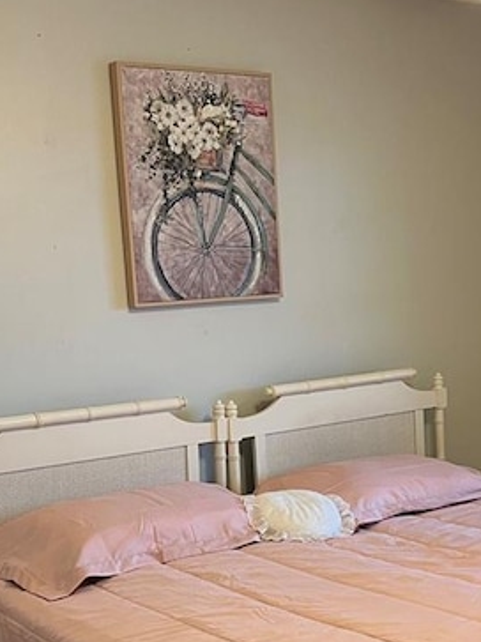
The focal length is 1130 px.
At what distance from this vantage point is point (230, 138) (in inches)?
155

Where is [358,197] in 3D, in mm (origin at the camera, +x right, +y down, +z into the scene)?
(447, -462, 4320)

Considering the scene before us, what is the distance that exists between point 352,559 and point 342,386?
106 centimetres

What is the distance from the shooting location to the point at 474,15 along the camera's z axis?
466 centimetres

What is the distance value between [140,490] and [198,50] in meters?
1.50

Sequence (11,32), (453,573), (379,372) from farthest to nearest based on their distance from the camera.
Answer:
(379,372), (11,32), (453,573)

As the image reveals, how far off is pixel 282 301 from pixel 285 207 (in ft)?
1.10

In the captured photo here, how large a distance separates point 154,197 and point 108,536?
3.91 feet

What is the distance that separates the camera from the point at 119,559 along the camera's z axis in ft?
10.2

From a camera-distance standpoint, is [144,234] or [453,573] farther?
[144,234]

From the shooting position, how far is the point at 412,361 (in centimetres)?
449

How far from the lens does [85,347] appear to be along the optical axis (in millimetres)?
3680

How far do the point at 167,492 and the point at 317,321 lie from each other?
3.43 feet

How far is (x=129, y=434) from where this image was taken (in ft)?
11.9

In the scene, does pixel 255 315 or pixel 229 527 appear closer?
pixel 229 527

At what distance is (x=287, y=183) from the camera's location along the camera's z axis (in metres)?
4.12

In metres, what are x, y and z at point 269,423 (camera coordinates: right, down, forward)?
(0.10, 0.36, 3.94)

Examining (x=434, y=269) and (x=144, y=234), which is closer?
(x=144, y=234)

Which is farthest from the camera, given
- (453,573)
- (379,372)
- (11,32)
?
(379,372)

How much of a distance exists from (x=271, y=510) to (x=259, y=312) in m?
0.84

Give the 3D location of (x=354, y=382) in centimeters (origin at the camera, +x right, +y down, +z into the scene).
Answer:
(42, 23, 417)

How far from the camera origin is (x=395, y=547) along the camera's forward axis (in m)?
3.32

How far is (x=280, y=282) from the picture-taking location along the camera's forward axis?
4080 millimetres
